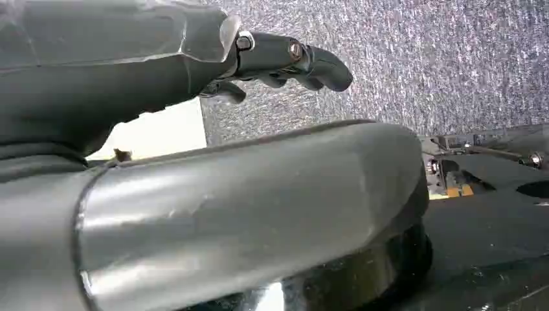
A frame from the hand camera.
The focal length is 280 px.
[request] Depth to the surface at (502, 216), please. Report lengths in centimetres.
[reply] 13.3 centimetres
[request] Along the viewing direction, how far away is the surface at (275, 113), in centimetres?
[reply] 107.4 centimetres
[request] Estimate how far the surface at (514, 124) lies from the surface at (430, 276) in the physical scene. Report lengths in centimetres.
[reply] 64.8 centimetres
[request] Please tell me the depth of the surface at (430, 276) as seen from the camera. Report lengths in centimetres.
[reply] 8.7 centimetres
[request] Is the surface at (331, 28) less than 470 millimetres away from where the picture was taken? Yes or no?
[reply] No
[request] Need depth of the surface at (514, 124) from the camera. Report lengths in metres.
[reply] 0.559 metres
